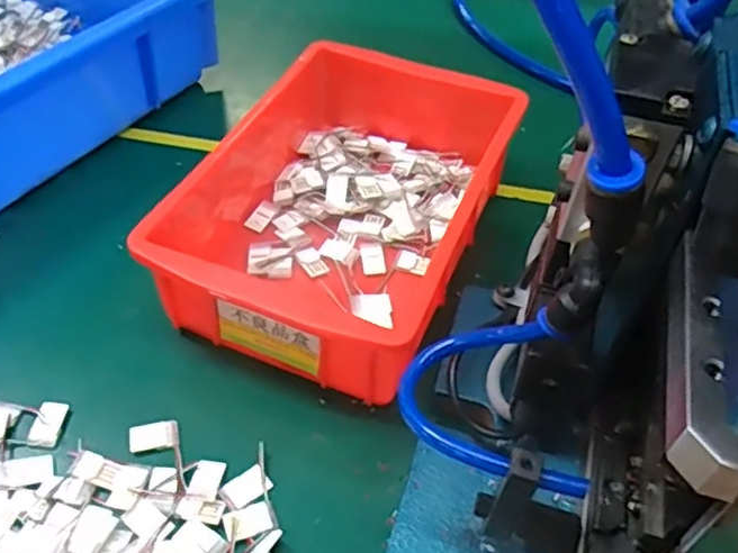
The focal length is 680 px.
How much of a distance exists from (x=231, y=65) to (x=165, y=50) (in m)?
0.074

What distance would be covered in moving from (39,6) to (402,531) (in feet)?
1.553

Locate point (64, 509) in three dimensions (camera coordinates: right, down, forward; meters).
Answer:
(-0.121, 0.092, 0.268)

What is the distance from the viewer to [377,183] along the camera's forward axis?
388mm

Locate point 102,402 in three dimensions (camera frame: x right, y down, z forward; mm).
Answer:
(-121, 57, 307)

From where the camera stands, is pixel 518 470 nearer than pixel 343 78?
Yes

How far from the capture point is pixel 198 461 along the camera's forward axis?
28.8 centimetres

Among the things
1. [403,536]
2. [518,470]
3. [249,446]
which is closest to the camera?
[518,470]

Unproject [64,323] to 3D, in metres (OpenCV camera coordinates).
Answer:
(-0.149, 0.023, 0.331)

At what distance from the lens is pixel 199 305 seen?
0.311 meters

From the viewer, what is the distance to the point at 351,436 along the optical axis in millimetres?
302

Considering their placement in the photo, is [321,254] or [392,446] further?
[321,254]

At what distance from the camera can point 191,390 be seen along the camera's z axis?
314 mm

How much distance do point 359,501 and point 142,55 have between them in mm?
281

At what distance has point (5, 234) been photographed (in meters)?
0.369

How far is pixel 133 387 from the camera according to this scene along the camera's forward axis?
31.5 cm

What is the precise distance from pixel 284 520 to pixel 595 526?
120 millimetres

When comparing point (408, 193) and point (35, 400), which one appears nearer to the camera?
point (35, 400)

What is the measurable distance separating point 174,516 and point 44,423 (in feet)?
0.251

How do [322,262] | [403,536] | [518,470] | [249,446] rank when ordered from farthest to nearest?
[322,262], [249,446], [403,536], [518,470]

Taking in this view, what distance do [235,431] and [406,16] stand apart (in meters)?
0.403

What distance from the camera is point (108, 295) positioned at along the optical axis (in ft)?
1.126

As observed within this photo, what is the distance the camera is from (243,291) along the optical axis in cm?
27.6
